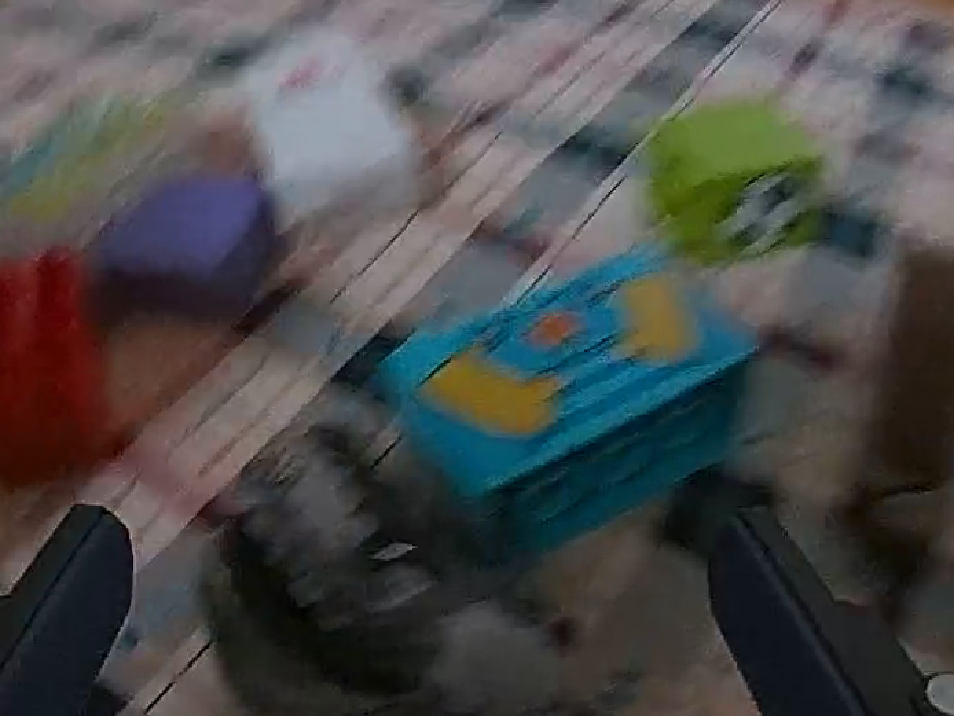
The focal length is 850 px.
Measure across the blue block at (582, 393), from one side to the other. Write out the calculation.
Real size ≈ 4.8 cm
Opposite edges: (532, 294), (638, 505)
Size in pixels = sqrt((638 - 532)^2 + (505 - 294)^2) = 236 px
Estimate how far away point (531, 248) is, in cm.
23.2
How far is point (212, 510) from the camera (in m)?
0.18
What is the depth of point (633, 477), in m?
0.16
